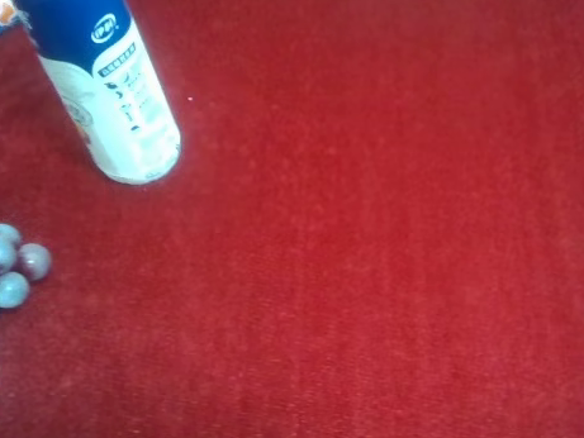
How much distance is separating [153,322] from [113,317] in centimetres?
2.2

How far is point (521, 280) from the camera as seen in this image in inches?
15.86

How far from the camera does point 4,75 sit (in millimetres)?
519

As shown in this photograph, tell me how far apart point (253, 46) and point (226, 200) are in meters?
0.123

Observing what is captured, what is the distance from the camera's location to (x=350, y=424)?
1.216ft

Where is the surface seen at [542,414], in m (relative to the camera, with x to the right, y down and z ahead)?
(0.119, 0.093, 0.364)

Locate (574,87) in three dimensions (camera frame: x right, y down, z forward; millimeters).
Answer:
(173, -80, 470)

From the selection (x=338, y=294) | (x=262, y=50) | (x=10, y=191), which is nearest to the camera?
(x=338, y=294)

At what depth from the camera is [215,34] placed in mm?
523

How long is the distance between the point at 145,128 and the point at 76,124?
0.035 metres

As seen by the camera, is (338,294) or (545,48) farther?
(545,48)

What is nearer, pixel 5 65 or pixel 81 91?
pixel 81 91

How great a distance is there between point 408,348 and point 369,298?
0.035 m

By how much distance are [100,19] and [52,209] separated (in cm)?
13.6

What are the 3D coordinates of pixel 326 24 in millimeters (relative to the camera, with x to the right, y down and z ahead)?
(23, -129, 519)

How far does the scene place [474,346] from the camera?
1.266 ft

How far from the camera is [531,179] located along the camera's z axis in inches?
17.20

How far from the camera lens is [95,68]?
0.381 m

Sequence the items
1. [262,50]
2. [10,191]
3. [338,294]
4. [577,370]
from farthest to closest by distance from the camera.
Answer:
1. [262,50]
2. [10,191]
3. [338,294]
4. [577,370]

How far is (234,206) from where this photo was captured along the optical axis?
446 mm

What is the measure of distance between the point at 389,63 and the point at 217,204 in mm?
146

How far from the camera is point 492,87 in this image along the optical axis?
18.72 inches
